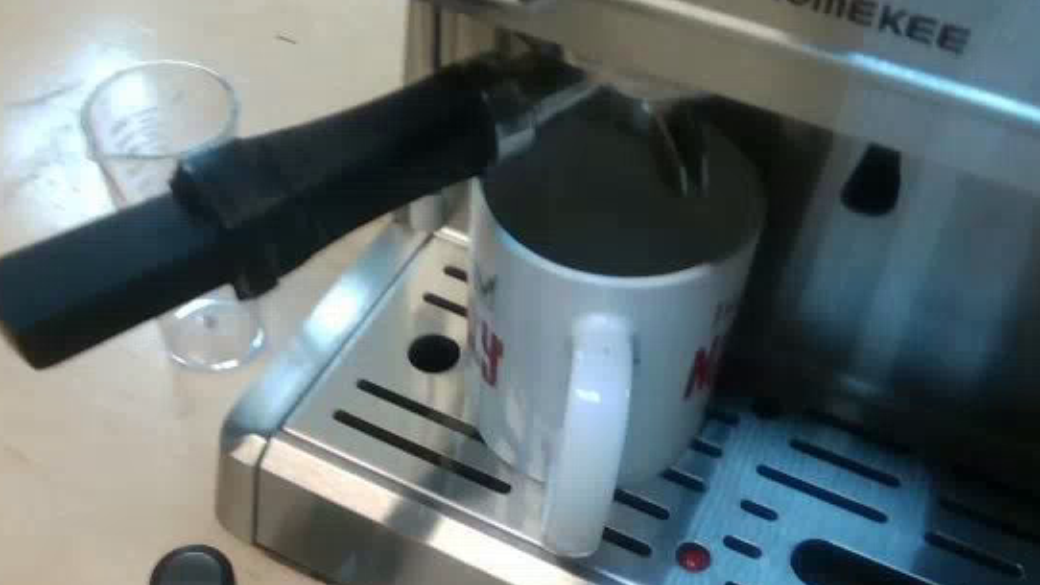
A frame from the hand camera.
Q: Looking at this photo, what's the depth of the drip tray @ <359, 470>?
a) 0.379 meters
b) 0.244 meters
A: a) 0.379 meters
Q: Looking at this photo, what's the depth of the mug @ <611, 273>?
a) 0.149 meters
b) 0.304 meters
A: b) 0.304 meters
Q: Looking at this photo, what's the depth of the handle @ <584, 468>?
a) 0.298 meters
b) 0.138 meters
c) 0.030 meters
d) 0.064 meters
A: a) 0.298 meters
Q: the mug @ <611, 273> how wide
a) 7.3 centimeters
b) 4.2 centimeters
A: a) 7.3 centimeters
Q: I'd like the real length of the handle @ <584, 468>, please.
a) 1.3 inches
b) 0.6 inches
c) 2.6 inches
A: c) 2.6 inches
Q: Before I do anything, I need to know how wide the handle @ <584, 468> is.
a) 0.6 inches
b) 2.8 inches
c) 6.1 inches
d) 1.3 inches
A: a) 0.6 inches
